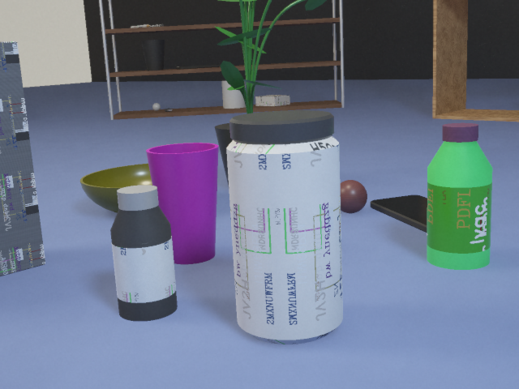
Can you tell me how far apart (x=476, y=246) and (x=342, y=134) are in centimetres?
91.4

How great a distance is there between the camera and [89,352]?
440 mm

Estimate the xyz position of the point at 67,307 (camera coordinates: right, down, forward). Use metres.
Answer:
(-0.155, 0.091, 0.521)

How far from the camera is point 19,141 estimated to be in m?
0.600

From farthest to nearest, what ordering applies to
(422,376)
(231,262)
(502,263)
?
(231,262), (502,263), (422,376)

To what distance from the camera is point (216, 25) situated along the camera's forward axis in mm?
2035

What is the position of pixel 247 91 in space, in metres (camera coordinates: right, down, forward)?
(-0.016, -0.143, 0.901)

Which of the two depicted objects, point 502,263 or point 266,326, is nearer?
point 266,326

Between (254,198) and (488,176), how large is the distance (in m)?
0.241

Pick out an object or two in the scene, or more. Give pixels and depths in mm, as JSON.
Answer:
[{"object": "bottle", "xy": [459, 201], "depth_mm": 547}, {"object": "ball", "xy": [352, 196], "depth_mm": 746}]

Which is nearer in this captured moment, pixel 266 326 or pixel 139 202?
pixel 266 326

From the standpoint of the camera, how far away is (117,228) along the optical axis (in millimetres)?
478

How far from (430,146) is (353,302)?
79.4 centimetres

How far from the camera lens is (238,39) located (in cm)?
87.2

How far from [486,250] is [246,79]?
44.8 centimetres

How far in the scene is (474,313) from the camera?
18.51 inches

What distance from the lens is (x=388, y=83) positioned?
3290 mm

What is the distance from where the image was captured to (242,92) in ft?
2.908
